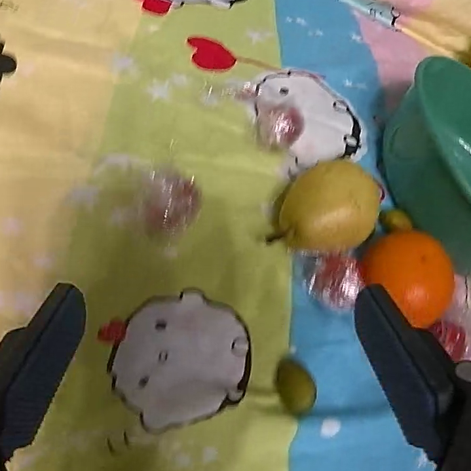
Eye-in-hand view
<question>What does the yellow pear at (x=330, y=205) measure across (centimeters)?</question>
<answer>5.5 centimeters</answer>
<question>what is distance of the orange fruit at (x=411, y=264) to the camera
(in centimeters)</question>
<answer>21.0 centimeters</answer>
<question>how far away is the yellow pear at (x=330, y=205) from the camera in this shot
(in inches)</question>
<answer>8.3 inches</answer>
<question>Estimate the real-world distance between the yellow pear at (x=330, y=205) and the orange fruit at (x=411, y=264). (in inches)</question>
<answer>2.4 inches</answer>
